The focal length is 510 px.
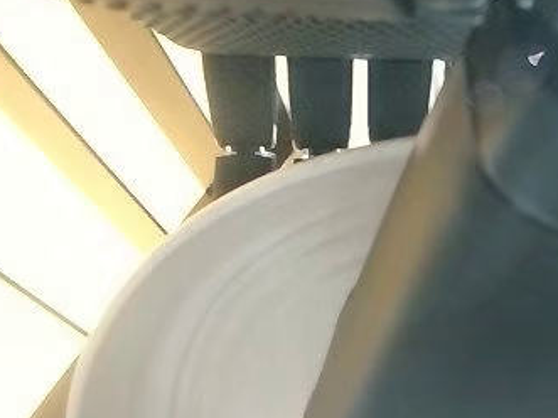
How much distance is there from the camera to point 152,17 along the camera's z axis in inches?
2.84

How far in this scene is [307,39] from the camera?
7.8 centimetres

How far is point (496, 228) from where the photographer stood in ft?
0.186

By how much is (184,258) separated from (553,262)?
8.4 cm

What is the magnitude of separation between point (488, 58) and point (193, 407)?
124 millimetres

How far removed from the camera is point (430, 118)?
6.6 cm

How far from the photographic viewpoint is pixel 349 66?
0.383 feet

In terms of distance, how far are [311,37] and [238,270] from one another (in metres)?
0.062

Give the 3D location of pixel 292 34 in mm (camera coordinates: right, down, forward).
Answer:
(2, -26, 77)

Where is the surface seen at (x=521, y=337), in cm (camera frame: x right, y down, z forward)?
(3.0, 1.6, 6.0)

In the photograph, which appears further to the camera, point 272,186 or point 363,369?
point 272,186

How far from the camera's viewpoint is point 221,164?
128mm

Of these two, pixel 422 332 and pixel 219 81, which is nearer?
pixel 422 332

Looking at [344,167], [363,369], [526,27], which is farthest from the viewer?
[344,167]

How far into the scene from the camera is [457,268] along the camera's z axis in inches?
2.41

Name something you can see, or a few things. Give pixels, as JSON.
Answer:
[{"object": "plate", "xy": [191, 388]}]

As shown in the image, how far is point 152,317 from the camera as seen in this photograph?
131 mm
